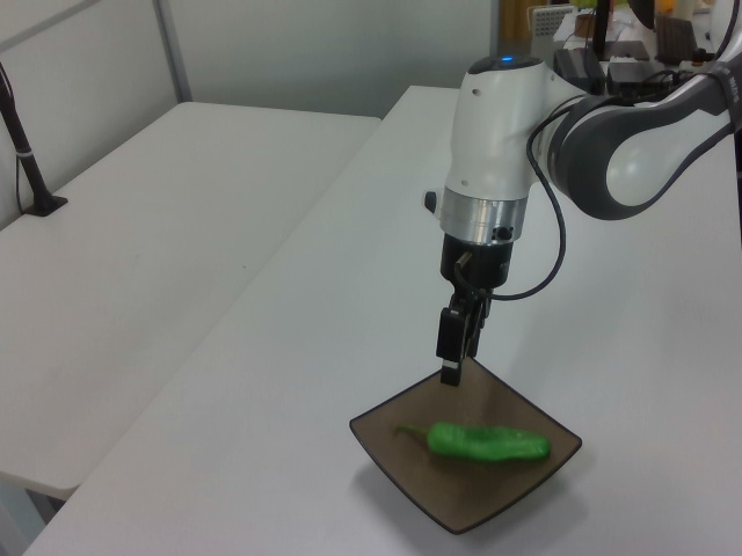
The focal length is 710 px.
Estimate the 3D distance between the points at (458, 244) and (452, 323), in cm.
8.3
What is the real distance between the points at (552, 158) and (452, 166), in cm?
10.0
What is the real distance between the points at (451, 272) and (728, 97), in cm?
30.5
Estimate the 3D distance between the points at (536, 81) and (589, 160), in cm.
9.7
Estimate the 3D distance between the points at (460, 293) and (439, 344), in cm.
5.8
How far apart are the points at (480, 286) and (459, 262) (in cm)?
3.4
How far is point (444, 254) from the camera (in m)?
0.758
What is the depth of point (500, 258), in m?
0.737
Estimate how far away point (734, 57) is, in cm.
63.6
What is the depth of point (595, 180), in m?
0.625
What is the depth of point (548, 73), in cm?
67.9
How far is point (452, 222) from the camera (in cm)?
72.5
